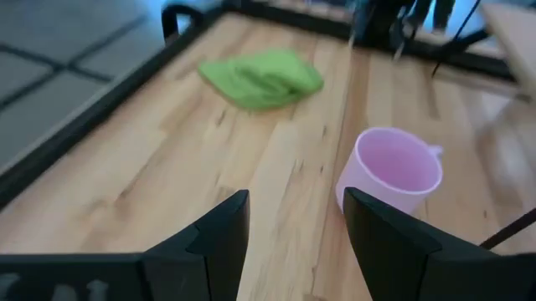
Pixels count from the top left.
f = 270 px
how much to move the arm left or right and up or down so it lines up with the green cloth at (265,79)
0.020 metres left, then 0.020 metres up.
